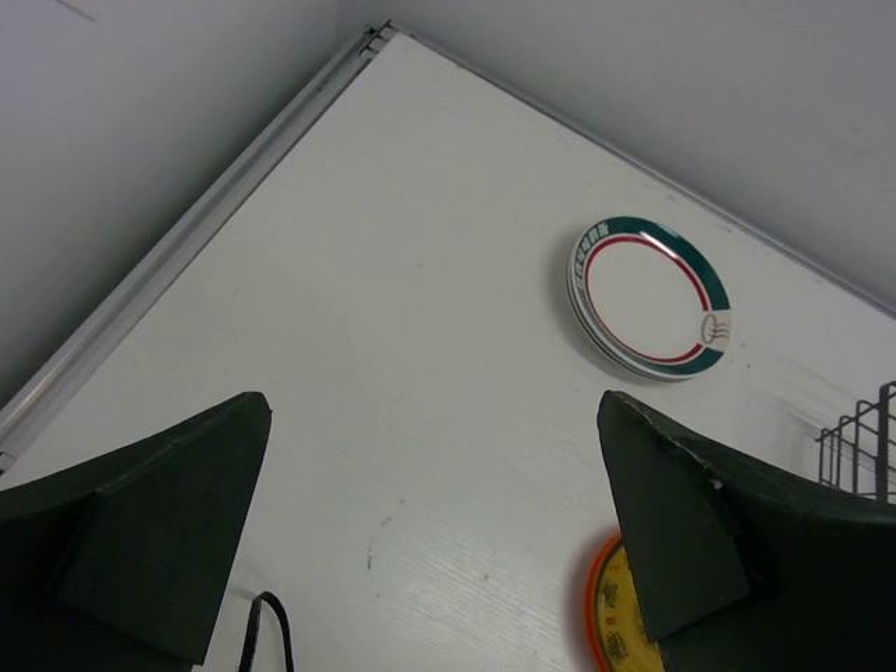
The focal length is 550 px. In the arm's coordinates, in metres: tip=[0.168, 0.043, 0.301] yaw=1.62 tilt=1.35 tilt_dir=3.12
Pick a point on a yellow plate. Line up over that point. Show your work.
Yellow plate: pixel (620, 647)
Going straight down, the gripper lands at: (333, 538)
Offset right in the image ≈ 0.224 m
Offset up in the image ≈ -0.078 m
Image right, in the arm's axes = (cos(yaw), sin(yaw)) = (cos(1.62), sin(1.62)) = (-0.049, 0.999)
Image up, in the arm's axes = (-sin(yaw), cos(yaw)) = (-0.999, -0.049)
Move = offset right × image right + offset up × image up = 0.224 × (-0.049, 0.999) + (-0.078) × (-0.999, -0.049) = (0.067, 0.228) m
Goal = tip + move = (0.168, 0.043) + (0.067, 0.228) = (0.235, 0.271) m
Length of the move = √(0.067² + 0.228²) = 0.238 m
Already lined up (within 0.02 m)? 0.238 ≥ 0.02, so no
